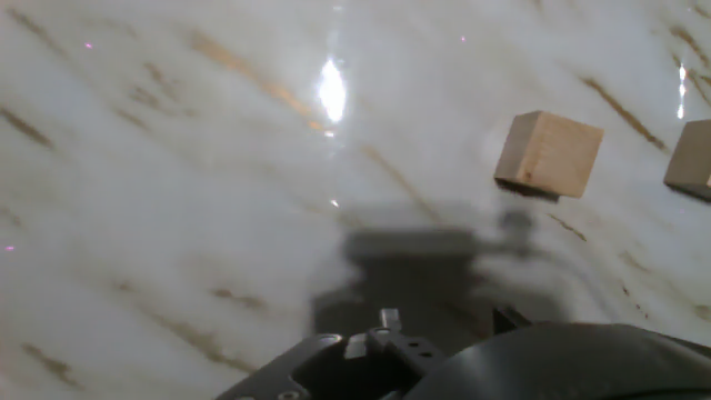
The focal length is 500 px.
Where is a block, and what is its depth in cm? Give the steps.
Position in the image: (551, 146)
Edge pixels: (507, 141), (591, 167)
Span in pixels = sqrt((591 - 507)^2 + (167 - 141)^2) = 88 px
Real span: about 6.1 cm
Distance = focal length * real span / span in pixels = 500 * 6.1 / 88 = 34.7 cm
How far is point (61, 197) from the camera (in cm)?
37.8
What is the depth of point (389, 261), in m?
0.392
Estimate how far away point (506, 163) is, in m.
0.373
